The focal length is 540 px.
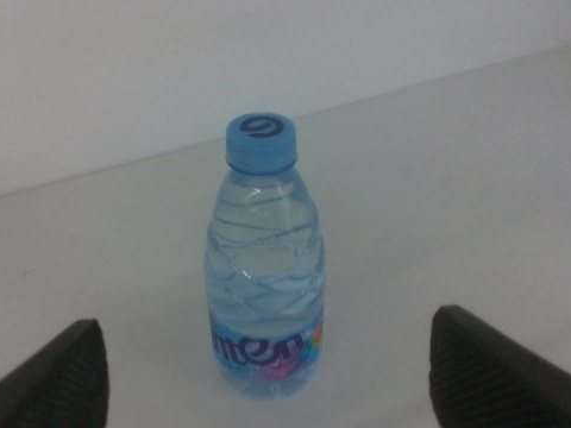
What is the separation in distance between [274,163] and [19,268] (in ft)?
0.897

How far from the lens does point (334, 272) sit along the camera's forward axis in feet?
1.302

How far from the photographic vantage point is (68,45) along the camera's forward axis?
452 mm

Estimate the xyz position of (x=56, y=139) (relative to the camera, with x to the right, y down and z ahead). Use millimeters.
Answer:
(-211, -69, 488)

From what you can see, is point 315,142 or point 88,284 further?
point 315,142

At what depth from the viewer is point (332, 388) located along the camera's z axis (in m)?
0.319

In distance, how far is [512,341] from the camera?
10.2 cm

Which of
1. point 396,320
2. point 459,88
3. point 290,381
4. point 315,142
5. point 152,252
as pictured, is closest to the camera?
point 290,381

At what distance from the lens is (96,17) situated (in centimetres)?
45.0

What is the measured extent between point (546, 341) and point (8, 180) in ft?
1.482

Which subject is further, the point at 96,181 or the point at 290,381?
the point at 96,181

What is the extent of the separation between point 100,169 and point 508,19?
51.1cm

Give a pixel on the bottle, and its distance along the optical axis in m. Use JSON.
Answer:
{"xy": [267, 256], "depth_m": 0.246}

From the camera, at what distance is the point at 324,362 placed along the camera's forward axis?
33.4 cm

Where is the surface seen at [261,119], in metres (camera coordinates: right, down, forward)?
(-0.011, -0.041, 0.233)

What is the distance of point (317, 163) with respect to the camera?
52.1 centimetres

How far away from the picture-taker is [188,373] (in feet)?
1.070

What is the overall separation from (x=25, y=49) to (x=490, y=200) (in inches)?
16.04
